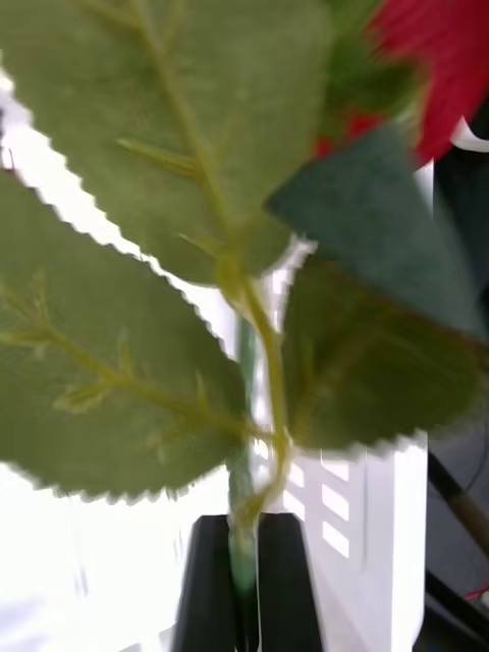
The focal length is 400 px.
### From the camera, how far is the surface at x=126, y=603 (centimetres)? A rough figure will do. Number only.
26

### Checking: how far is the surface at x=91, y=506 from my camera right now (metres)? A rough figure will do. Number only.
0.24

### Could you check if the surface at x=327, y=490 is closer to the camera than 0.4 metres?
Yes.

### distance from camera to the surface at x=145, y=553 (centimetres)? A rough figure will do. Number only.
26

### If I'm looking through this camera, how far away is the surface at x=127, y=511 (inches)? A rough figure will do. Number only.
10

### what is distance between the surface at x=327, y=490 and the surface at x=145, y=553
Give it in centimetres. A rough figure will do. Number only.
13

